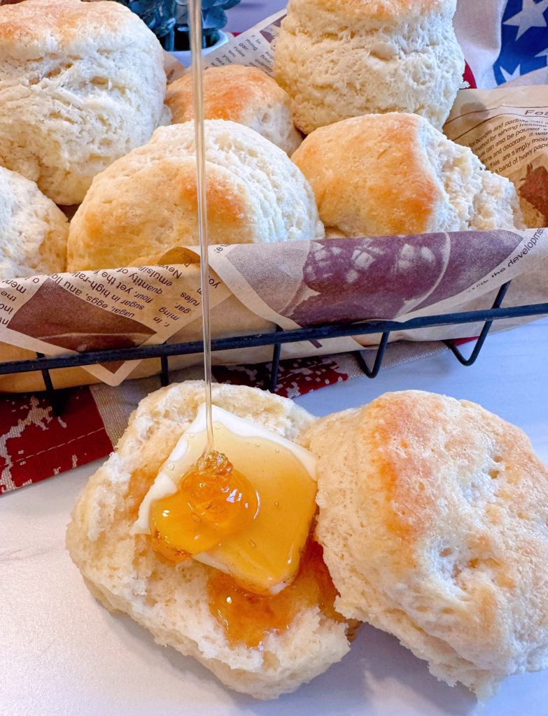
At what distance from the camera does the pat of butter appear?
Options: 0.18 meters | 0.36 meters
0.18 meters
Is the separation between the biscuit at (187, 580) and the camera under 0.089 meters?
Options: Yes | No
No
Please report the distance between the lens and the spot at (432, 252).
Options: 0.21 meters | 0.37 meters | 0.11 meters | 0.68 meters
0.21 meters
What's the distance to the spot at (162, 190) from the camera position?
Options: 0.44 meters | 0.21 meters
0.21 meters
